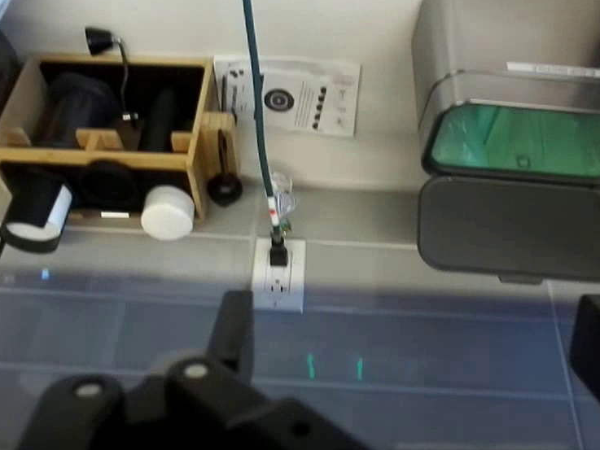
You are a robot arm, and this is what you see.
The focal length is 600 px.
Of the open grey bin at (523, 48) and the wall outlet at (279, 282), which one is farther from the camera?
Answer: The more distant is the wall outlet.
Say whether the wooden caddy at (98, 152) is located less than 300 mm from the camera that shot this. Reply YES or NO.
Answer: NO
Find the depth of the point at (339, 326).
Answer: The camera is 743 mm from the point at (339, 326).
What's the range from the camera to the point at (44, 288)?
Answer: 758 mm.
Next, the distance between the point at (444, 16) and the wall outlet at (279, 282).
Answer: The distance is about 376 mm.
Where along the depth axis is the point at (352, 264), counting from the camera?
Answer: The depth is 798 mm.
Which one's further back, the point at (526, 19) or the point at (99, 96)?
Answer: The point at (99, 96) is farther.
